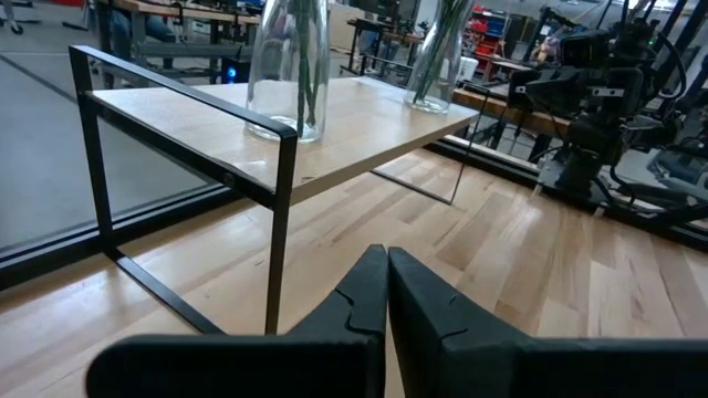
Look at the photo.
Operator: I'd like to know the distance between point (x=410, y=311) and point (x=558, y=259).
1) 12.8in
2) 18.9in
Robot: 2
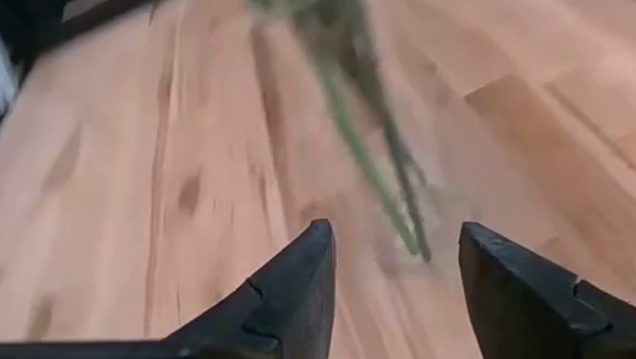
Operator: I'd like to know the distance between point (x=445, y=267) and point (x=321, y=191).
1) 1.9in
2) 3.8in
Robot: 2
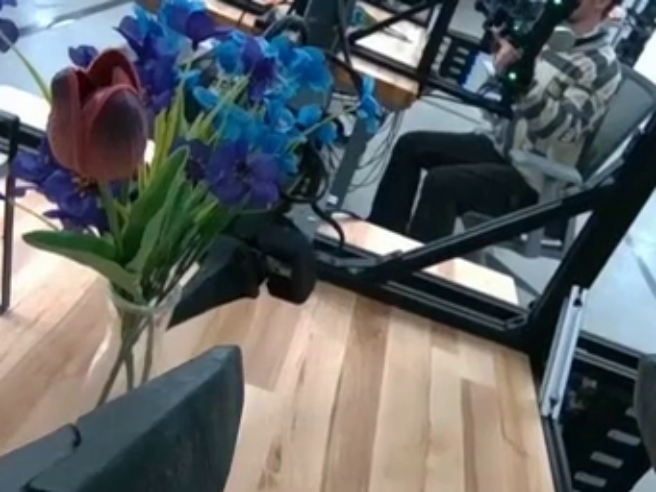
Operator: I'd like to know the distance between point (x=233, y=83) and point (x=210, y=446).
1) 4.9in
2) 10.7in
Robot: 2
